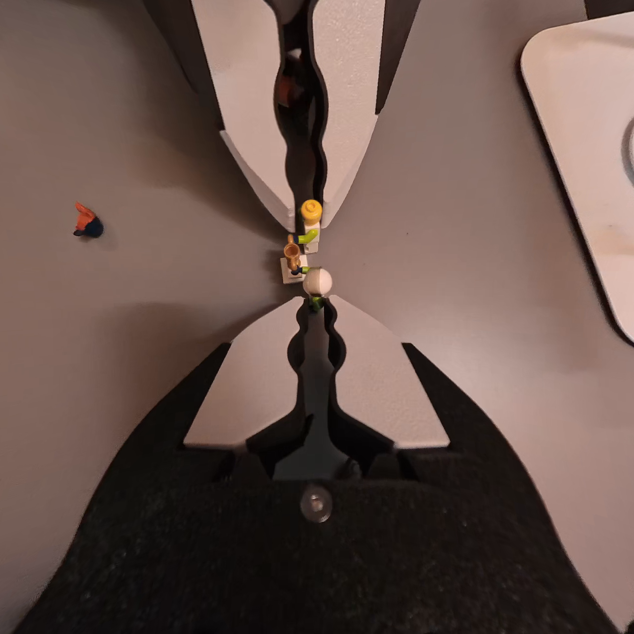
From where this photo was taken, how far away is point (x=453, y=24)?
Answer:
18.7 centimeters.
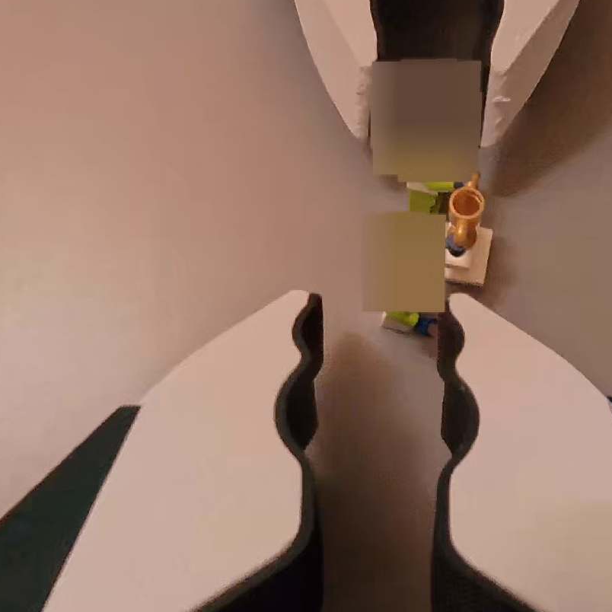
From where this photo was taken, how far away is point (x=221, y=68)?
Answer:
18.8 centimeters.
